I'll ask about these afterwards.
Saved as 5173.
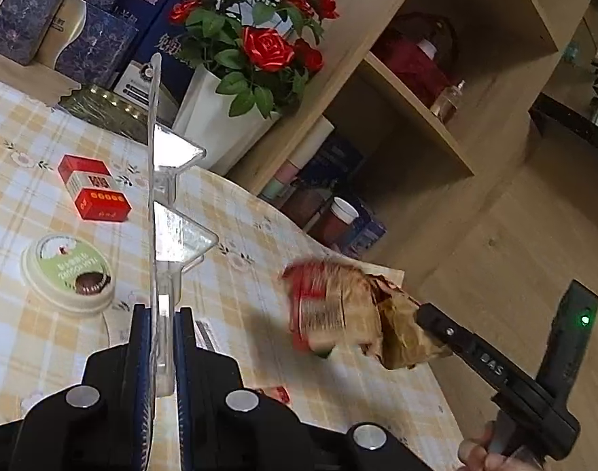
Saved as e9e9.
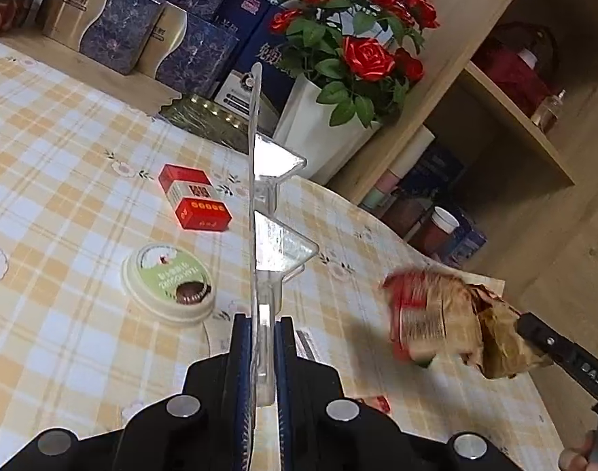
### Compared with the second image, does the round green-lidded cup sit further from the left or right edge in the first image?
right

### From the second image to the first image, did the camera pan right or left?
right

